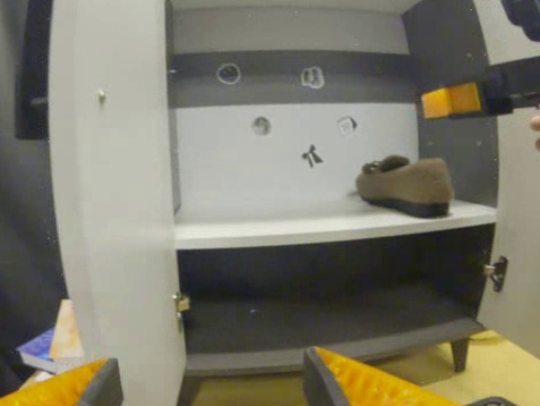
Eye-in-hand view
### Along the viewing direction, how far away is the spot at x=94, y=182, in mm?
188 millimeters

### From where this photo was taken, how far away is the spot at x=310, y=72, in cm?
70.6 centimeters

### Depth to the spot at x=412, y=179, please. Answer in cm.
49.0 centimeters

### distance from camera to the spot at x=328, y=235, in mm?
428 millimeters

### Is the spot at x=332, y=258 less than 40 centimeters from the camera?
Nope

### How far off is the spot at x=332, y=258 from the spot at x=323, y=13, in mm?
590 millimeters

